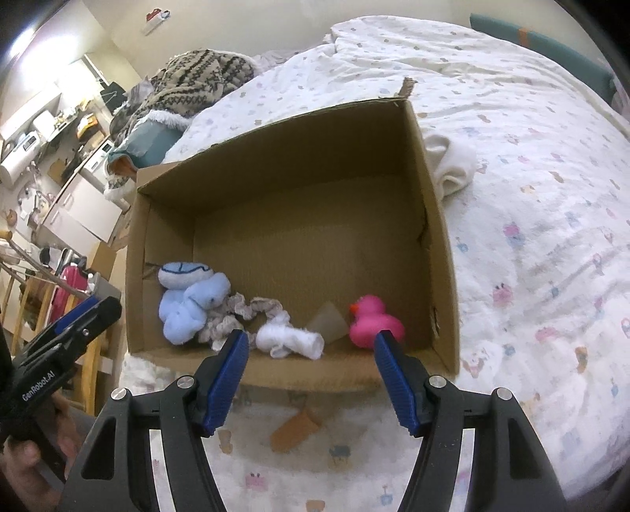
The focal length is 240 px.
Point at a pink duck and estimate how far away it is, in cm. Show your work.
Location: (374, 321)
Edge pixels: (349, 327), (392, 316)
Apparent span = √((392 - 349)² + (327 - 316)²) = 44 px
Physical span ≈ 3.6 cm
Depth = focal length × physical span / apparent span = 240 × 3.6 / 44 = 19.6 cm
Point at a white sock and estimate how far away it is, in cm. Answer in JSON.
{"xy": [291, 341], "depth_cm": 19.2}
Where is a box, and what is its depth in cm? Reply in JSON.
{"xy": [429, 205], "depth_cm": 13.2}
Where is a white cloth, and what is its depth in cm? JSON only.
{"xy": [453, 166], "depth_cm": 20.2}
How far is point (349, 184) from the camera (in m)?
0.240
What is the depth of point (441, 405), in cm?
6.2
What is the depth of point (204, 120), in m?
0.532
